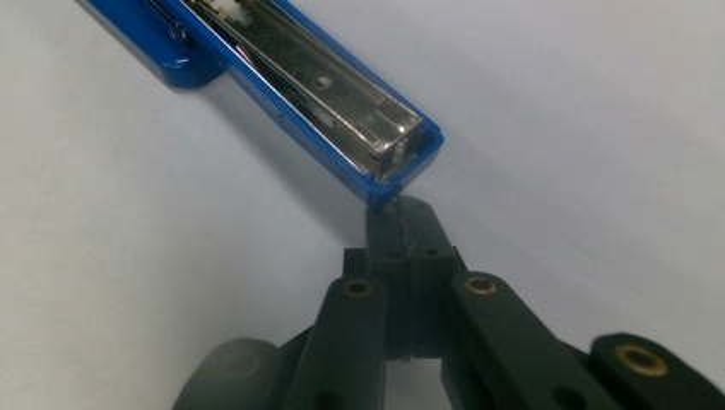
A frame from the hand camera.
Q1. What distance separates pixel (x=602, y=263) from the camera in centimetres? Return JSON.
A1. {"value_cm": 11.6}

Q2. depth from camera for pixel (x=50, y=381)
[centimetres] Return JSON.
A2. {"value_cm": 9.7}

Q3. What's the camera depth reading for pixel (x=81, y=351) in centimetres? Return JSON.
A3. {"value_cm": 10.0}

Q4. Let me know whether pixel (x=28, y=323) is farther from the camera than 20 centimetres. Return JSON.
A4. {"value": false}

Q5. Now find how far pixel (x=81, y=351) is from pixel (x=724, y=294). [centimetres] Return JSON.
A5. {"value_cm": 18.9}

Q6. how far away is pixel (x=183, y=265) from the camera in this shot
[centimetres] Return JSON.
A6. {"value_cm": 10.9}

